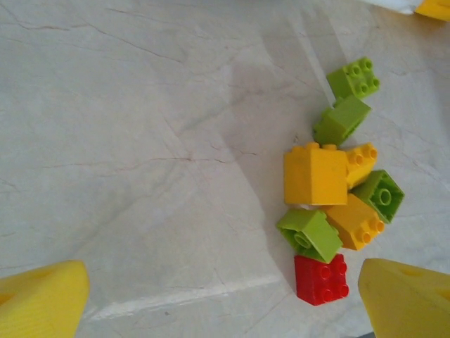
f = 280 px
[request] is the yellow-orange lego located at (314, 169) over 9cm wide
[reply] No.
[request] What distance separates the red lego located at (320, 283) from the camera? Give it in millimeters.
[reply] 194
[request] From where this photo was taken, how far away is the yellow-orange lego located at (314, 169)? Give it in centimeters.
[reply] 18.5
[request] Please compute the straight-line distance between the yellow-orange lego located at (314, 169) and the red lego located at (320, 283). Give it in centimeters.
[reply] 8.1
